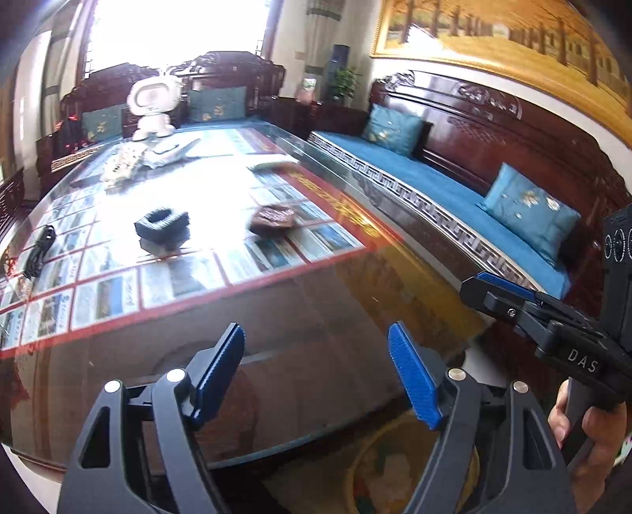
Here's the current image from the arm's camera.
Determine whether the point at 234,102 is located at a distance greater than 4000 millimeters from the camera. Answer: Nope
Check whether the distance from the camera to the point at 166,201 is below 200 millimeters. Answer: Nope
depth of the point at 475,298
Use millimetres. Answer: Roughly 130 millimeters.
